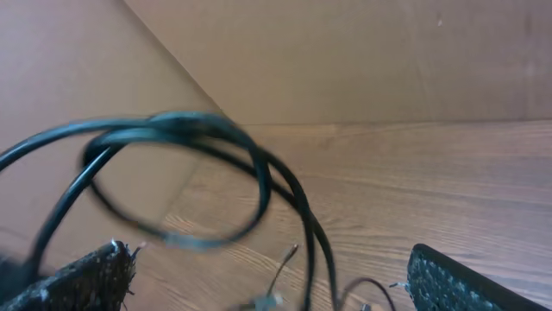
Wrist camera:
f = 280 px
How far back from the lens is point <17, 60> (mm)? 662 millimetres
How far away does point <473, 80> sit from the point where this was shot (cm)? 46.6 centimetres
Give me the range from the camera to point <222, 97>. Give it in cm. 93.2 centimetres
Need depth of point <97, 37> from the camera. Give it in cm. 77.4 centimetres
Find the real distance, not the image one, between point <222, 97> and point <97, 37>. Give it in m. 0.384 metres
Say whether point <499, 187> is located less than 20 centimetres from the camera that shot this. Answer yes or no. No
